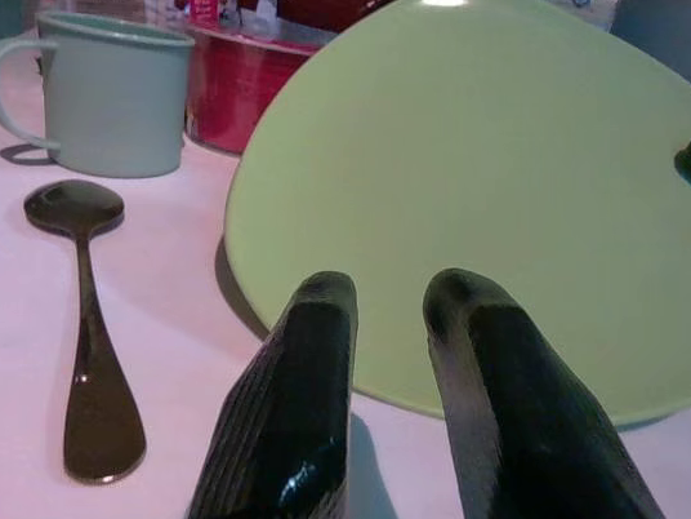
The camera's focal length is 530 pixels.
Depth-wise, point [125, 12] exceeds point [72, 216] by 16.0 centimetres.
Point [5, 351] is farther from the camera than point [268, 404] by 10.2 centimetres.
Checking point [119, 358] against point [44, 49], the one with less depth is point [119, 358].
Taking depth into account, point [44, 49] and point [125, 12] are 14.8 centimetres apart.
